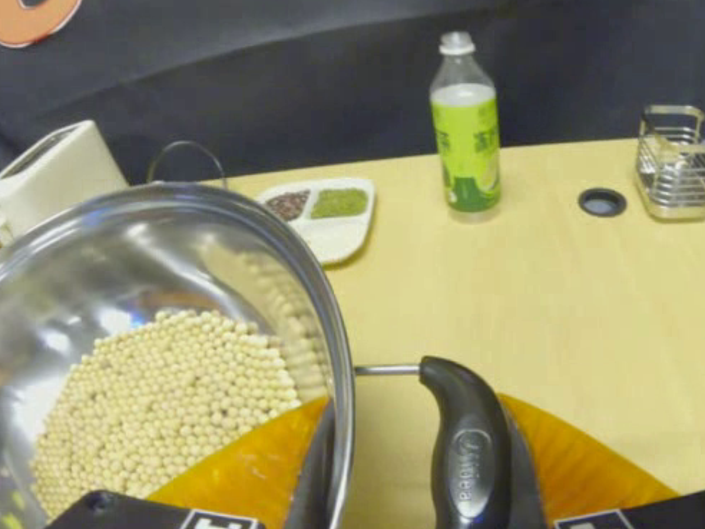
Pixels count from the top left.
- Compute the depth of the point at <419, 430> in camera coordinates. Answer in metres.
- Roughly 0.30 m from the viewpoint.
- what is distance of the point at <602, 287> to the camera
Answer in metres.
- The depth is 0.36 m.
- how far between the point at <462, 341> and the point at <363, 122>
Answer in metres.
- Close to 0.50 m.
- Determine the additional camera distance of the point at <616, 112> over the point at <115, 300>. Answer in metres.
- Around 0.38 m, I think.
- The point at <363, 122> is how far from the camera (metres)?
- Roughly 0.73 m.
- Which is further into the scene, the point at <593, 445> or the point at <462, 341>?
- The point at <462, 341> is further.
